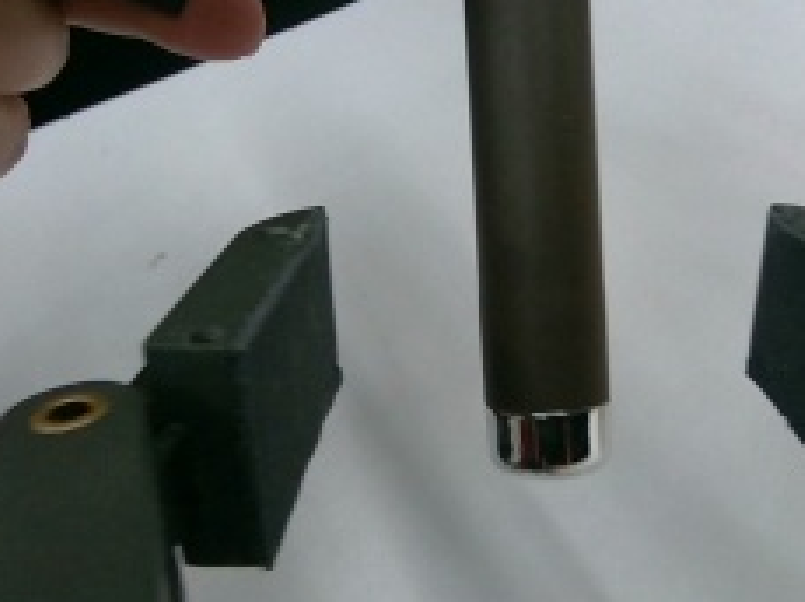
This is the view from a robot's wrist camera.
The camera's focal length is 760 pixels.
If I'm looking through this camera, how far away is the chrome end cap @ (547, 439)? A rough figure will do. 11 centimetres
